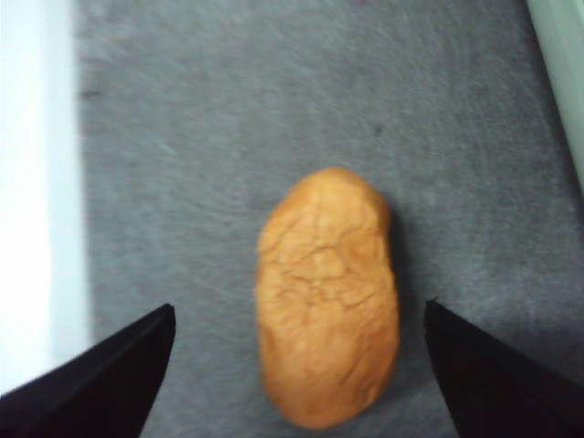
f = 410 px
Q1. In the direction the fingers point, how far is the potato ahead of the jaws? Reply in plain English.
A1. Still 1.6 centimeters.

